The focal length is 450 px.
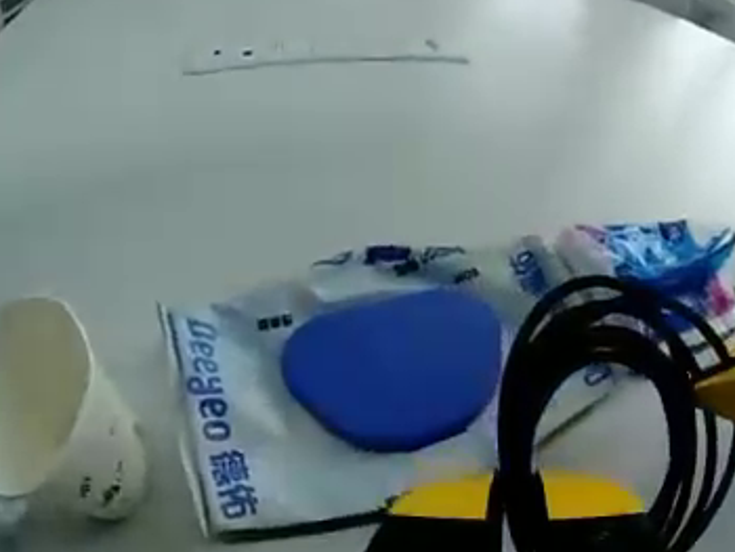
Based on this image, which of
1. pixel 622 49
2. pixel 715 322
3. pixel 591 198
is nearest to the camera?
pixel 715 322

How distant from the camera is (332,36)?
1.408ft

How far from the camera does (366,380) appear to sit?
0.195 m

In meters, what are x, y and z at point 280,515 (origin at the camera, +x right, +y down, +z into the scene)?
(-0.040, 0.090, 0.155)

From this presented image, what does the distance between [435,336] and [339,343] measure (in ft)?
0.153

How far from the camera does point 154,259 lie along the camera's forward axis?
0.781 ft

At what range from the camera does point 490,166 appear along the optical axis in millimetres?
314

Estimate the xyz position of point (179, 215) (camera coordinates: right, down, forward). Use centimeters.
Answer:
(-12.0, -3.7, 25.9)

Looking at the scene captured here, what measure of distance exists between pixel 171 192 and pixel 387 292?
16.2cm

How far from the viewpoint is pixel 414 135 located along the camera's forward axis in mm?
327

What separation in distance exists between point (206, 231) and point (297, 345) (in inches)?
3.90

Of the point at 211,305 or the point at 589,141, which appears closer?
the point at 211,305

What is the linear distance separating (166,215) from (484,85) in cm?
30.9

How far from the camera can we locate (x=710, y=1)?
1.537 m

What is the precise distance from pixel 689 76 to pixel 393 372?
0.777m

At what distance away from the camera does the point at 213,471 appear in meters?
0.159

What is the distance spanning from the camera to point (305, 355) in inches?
7.86

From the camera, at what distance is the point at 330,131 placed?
320mm

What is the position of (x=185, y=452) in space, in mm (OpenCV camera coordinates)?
(-78, 67, 160)

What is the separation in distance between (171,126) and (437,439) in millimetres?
293

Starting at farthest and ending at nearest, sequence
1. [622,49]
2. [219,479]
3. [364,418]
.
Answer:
[622,49], [364,418], [219,479]

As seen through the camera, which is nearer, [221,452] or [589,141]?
[221,452]

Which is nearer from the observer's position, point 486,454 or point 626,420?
point 486,454
